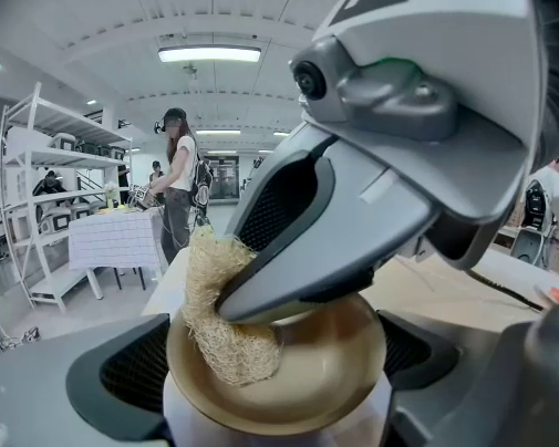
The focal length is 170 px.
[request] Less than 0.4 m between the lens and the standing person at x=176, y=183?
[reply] no
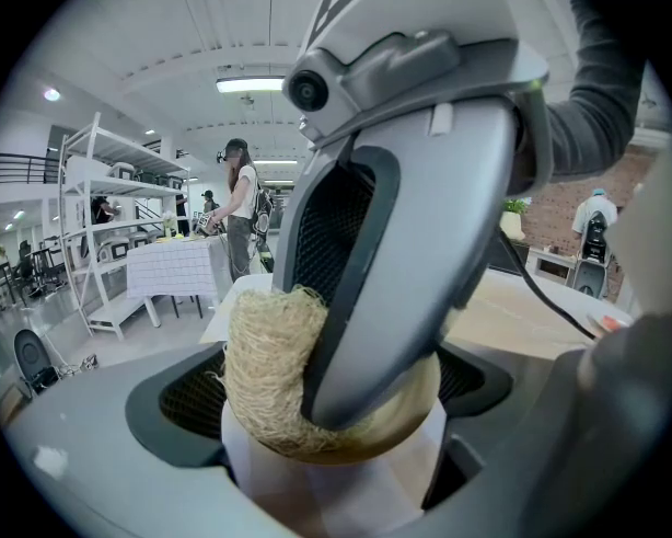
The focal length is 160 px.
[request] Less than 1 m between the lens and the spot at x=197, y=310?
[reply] no
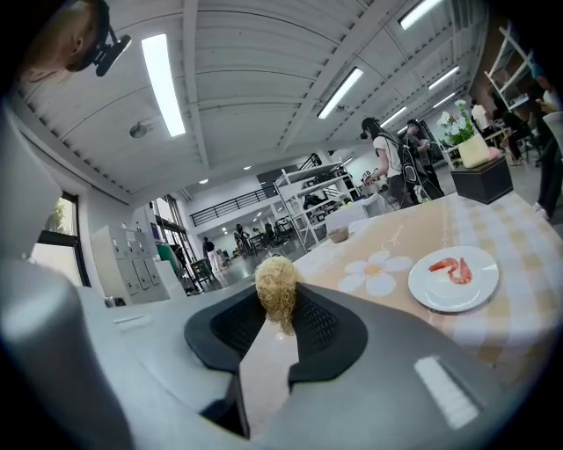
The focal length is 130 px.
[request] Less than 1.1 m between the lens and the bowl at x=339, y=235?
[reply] yes
